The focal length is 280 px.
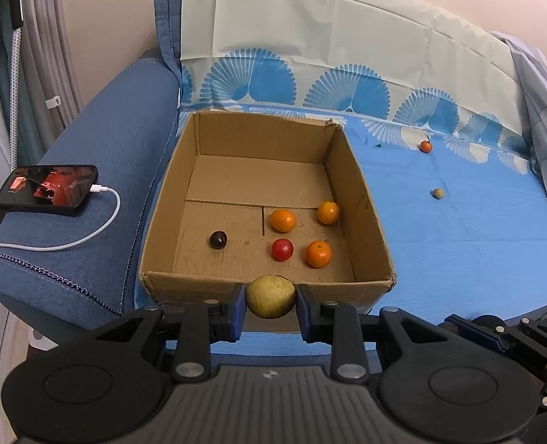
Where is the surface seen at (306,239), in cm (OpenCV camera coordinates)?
(5.2, 2.7, 43.3)

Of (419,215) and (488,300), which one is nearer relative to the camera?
(488,300)

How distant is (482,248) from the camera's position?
0.487 m

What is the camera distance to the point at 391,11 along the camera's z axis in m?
0.552

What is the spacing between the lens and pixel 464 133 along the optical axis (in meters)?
0.795

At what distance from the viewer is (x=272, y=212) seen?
0.463 metres

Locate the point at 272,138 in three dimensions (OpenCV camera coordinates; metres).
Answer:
(-0.002, -0.161, 0.514)

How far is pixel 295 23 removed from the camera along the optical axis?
0.575 m

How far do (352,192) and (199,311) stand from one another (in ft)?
1.211

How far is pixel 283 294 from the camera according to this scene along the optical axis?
0.437ft

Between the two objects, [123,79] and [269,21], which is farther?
[269,21]

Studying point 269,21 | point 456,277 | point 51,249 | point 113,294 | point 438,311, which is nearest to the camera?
point 51,249

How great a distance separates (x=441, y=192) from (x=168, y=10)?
82.6cm

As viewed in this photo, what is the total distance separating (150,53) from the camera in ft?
2.152

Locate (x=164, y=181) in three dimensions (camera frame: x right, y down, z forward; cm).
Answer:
(-14.1, -5.2, 33.5)

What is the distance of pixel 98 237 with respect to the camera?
274mm

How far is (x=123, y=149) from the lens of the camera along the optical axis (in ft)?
1.214

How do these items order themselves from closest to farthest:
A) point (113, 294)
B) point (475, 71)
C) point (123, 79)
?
point (113, 294) → point (123, 79) → point (475, 71)

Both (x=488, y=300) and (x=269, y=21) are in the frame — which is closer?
(x=488, y=300)

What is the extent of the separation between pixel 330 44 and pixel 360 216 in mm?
524

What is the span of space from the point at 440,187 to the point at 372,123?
263mm

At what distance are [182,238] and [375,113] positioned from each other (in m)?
0.674

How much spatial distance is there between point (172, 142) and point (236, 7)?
387mm
